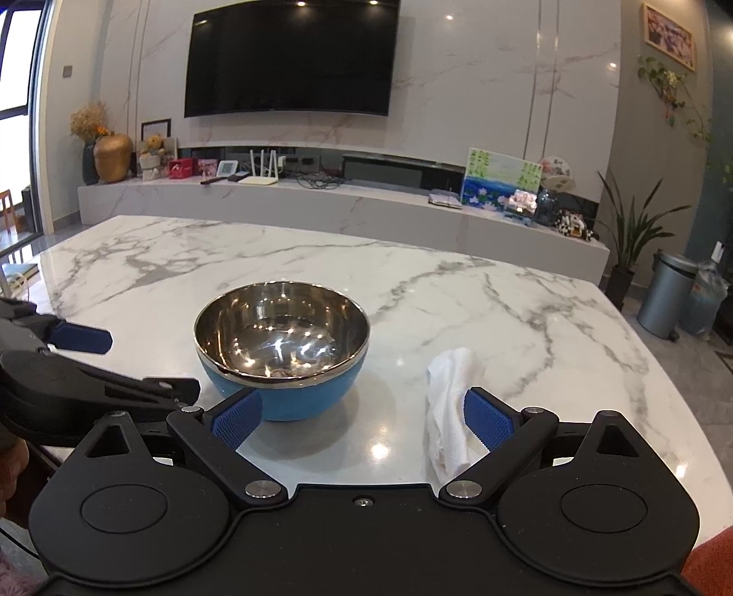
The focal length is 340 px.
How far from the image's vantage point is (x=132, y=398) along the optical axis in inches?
4.49

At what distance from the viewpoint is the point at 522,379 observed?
315 mm

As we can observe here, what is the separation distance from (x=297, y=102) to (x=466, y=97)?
82.9 cm

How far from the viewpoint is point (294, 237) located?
609mm

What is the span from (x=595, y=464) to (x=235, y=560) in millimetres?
71

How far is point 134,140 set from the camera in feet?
5.79

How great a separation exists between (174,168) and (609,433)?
2242mm

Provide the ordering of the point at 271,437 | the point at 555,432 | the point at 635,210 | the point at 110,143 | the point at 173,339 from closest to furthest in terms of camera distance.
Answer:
1. the point at 555,432
2. the point at 271,437
3. the point at 173,339
4. the point at 635,210
5. the point at 110,143

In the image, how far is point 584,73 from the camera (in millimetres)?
1171

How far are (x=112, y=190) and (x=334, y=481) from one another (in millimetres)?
2370

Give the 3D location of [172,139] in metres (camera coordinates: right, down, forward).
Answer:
(-1.215, -1.064, 1.731)

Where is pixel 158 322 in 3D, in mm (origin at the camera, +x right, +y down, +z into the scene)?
(-230, 17, 334)

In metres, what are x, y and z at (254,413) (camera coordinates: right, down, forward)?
(-0.041, 0.039, 0.119)

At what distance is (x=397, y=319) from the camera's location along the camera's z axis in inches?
15.53

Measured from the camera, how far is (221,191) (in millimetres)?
1564

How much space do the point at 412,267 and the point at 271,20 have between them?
1.67 metres

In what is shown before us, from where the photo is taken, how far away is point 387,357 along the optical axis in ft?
1.08

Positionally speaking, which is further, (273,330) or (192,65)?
(192,65)

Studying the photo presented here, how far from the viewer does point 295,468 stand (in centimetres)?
21.0

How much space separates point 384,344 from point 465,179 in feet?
4.78

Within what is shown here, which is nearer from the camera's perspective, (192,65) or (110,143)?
(192,65)

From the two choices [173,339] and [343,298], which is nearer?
[343,298]

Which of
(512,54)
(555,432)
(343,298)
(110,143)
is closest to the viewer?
(555,432)
